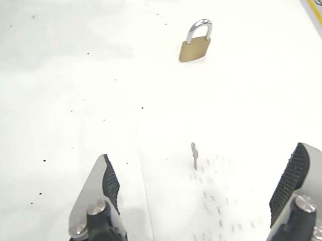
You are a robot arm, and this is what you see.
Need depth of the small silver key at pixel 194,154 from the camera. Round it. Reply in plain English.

The small silver key at pixel 194,154 sits 23 centimeters from the camera.

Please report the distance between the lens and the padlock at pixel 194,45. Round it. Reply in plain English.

The padlock at pixel 194,45 has a depth from the camera of 25 centimeters.

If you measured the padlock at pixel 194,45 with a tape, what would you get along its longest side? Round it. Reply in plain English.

The overall length of the padlock at pixel 194,45 works out to 6 centimeters.

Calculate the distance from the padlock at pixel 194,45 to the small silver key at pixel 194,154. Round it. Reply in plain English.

Between the padlock at pixel 194,45 and the small silver key at pixel 194,154, the distance is 15 centimeters.

